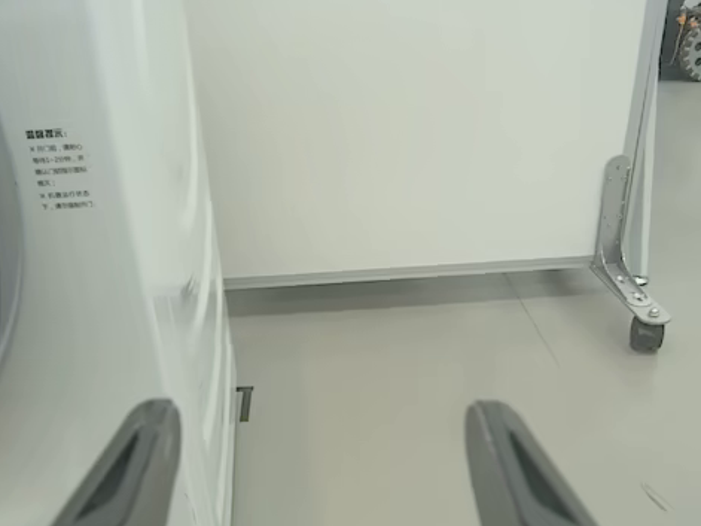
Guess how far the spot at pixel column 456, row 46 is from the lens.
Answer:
102.1 cm
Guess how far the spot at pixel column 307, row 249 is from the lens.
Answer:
110.8 cm
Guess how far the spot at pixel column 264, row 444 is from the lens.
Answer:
87.8 cm
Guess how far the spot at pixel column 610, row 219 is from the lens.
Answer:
115.9 cm
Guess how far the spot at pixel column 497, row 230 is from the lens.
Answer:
113.9 cm
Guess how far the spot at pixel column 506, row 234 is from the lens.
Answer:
114.3 cm
